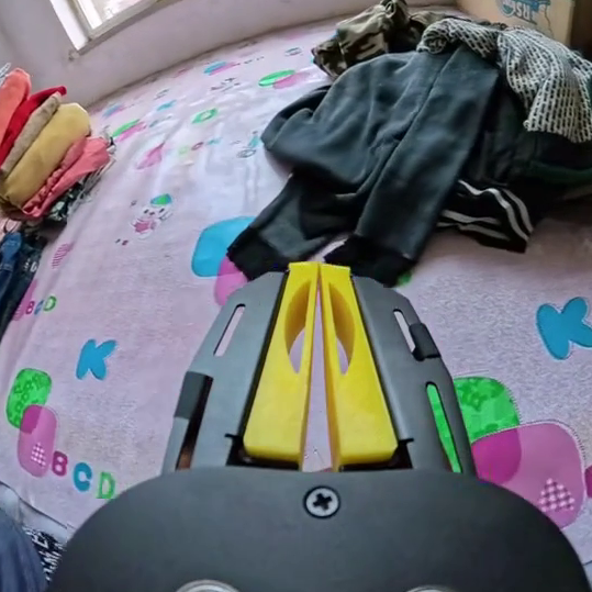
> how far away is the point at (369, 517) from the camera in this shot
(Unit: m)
0.045 m
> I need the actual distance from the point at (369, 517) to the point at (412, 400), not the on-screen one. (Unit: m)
0.032 m
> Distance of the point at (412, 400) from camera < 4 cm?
no
